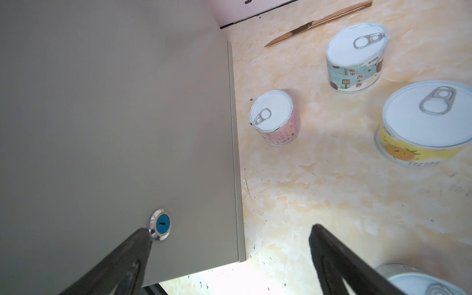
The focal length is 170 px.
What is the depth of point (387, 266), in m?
0.18
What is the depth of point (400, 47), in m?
0.27
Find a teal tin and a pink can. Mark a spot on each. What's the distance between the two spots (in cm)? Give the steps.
Teal tin: pixel (356, 46), depth ~ 24.2 cm
Pink can: pixel (274, 115), depth ~ 27.3 cm
Difference across the image ~ 14.4 cm
Depth difference = 27.3 - 24.2 = 3.1 cm
Distance = sqrt(difference across the image**2 + depth difference**2) = sqrt(14.4**2 + 3.1**2) = 14.7 cm
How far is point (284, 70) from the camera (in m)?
0.37
